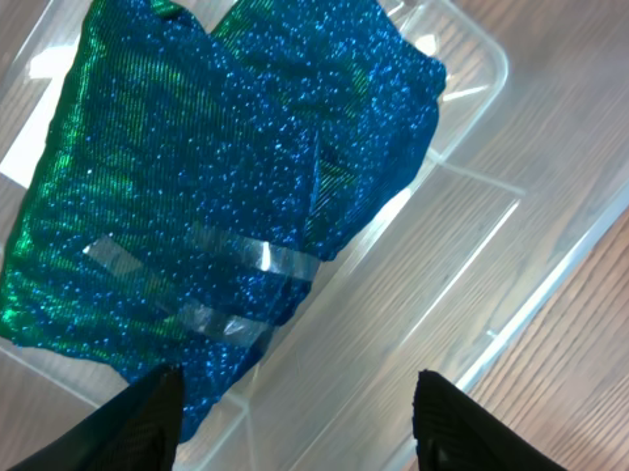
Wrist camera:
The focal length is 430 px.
Question: You're trying to reach the container at (578, 97). Move left or right? Reply in plain English.
Answer: Relative to the gripper, the container at (578, 97) is on the right.

Question: What move in the gripper's own frame would carry the fingertips to the sparkly garment at (240, 135)? Reply in plain English.
Answer: Getting the fingertips onto the sparkly garment at (240, 135) requires moving 25 millimeters left, 29 millimeters up and 120 millimeters forward.

Question: How far up or down in the gripper frame must the TCP shift to be aligned with the container at (578, 97)? Reply in plain English.
Answer: In the end effector frame, the vertical misalignment between the approach axis and the container at (578, 97) is 34 millimeters up.

